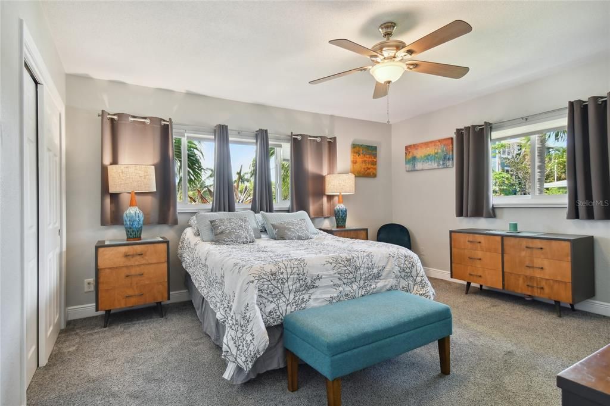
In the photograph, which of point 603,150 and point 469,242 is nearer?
point 603,150

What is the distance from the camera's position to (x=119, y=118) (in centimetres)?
336

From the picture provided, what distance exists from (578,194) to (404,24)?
237 centimetres

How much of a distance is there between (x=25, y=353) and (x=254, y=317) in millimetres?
1258

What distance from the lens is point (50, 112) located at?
8.35ft

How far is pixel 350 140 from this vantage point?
5023 millimetres

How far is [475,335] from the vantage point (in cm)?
262

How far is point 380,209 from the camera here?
5.26 m

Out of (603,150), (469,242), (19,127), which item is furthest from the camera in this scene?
(469,242)

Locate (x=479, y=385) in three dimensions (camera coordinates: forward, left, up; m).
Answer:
(1.91, -1.03, -1.08)

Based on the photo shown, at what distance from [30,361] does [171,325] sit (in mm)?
1092

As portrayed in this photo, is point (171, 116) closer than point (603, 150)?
No

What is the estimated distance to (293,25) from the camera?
2.42m

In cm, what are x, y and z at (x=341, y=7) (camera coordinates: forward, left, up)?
(220, -25, 133)

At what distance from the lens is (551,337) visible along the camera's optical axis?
8.45 ft

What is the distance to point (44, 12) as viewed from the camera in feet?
7.25

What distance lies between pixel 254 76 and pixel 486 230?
3.21 metres

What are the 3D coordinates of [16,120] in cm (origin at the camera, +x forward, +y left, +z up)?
(160, 143, 41)

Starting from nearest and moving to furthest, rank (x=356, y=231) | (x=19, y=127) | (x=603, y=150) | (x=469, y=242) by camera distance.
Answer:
(x=19, y=127)
(x=603, y=150)
(x=469, y=242)
(x=356, y=231)

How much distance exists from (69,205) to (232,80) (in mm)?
2051

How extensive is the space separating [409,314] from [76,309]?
314 cm

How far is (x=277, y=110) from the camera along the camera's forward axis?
4387 millimetres

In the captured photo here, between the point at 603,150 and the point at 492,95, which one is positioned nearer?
the point at 603,150
